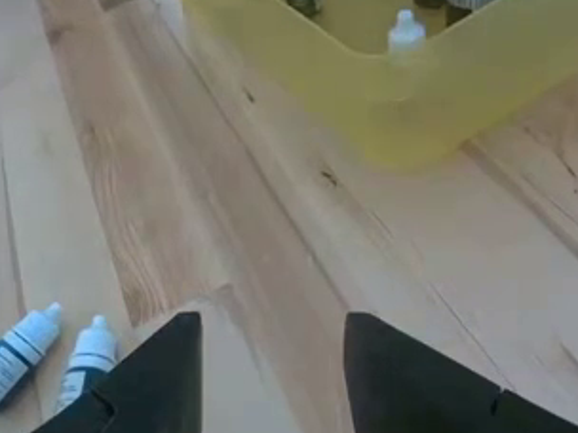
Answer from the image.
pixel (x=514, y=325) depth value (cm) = 21.4
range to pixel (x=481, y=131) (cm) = 27.3
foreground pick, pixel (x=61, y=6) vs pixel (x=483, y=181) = pixel (x=483, y=181)
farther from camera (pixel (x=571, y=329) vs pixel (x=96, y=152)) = pixel (x=96, y=152)
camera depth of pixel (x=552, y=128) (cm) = 26.8
